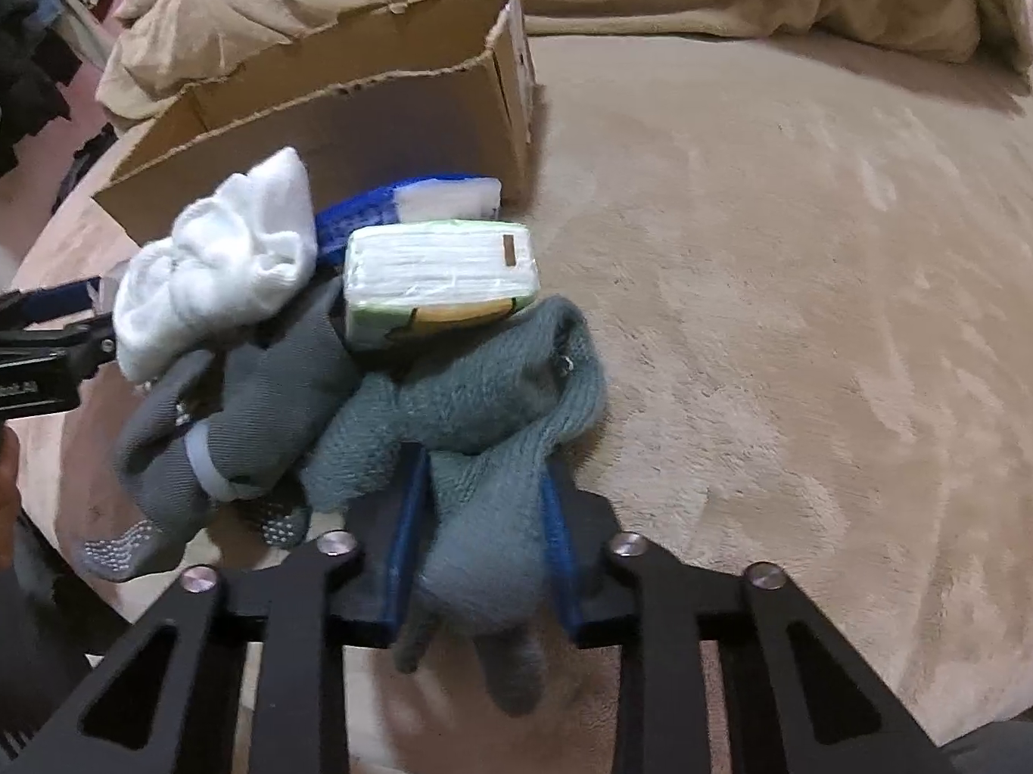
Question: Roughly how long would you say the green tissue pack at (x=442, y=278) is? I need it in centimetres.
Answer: Maybe 4.7cm.

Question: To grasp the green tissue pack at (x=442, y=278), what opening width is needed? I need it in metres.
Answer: Something like 0.027m.

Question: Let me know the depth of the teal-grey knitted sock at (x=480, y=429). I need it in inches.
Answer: 4.5in or so.

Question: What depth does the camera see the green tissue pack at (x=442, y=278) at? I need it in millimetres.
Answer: Around 108mm.

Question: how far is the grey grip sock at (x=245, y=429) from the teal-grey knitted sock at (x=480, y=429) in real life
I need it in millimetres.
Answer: Roughly 65mm.

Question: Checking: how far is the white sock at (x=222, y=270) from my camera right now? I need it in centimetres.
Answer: I'd say 11.9cm.

